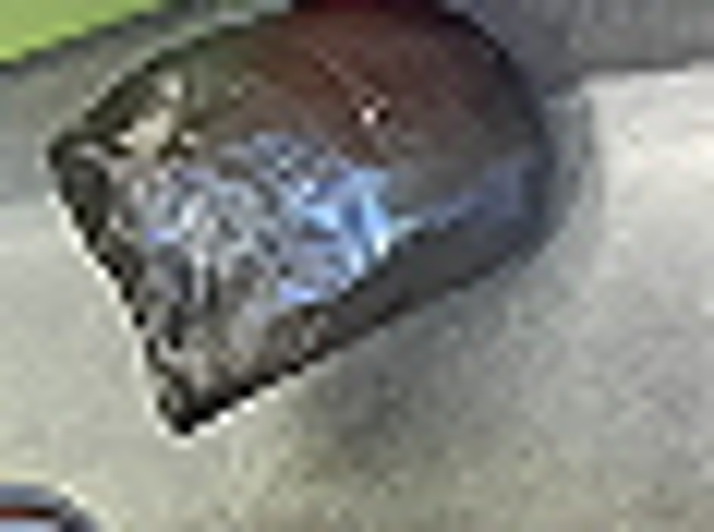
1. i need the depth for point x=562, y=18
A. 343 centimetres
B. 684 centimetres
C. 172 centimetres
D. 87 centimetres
D. 87 centimetres
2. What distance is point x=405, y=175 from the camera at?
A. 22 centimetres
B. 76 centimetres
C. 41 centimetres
B. 76 centimetres
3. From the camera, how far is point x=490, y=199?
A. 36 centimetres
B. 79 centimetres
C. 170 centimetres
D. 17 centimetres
B. 79 centimetres
